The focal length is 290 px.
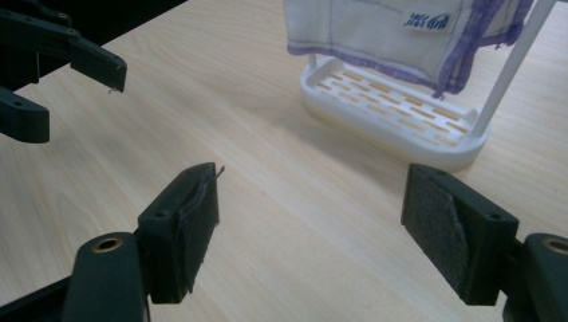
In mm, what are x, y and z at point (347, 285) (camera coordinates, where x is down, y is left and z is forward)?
(78, -41, 184)

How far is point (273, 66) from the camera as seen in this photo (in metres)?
0.343

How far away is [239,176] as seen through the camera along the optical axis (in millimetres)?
250

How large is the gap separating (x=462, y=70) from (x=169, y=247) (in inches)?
7.33

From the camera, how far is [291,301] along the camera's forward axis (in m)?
0.183

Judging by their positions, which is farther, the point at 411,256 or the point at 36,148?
the point at 36,148

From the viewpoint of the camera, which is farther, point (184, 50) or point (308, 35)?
point (184, 50)

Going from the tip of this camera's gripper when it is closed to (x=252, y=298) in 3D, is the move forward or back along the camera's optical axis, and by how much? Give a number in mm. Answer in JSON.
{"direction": "forward", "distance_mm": 75}

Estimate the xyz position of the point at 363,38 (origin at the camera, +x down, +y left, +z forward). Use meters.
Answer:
(-0.082, -0.054, 0.194)

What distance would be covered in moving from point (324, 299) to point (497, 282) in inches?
5.05

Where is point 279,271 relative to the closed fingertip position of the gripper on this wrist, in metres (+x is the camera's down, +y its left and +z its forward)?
(0.068, 0.012, 0.083)

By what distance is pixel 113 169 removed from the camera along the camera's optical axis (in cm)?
27.7

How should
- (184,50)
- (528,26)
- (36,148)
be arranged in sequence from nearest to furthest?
(528,26), (36,148), (184,50)

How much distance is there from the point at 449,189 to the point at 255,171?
0.609ft

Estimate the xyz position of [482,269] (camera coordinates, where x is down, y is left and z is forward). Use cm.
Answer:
(2.5, -4.7, 6.8)

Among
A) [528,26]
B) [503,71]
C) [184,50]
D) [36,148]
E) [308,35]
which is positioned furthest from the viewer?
[184,50]

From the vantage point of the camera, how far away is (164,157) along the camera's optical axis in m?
0.277

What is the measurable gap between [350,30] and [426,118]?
10.3cm

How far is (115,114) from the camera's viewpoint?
330mm

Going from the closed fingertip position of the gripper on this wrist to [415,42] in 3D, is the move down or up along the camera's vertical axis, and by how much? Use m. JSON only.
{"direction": "up", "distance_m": 0.078}

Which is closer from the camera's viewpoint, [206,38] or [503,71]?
[503,71]

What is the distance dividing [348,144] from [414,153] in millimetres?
55

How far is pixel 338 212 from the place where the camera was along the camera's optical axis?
21.6 cm

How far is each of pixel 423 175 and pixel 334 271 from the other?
12.3 centimetres

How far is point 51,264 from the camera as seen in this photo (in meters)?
0.224

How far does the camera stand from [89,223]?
243mm

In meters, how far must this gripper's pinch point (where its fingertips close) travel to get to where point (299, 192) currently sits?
0.121
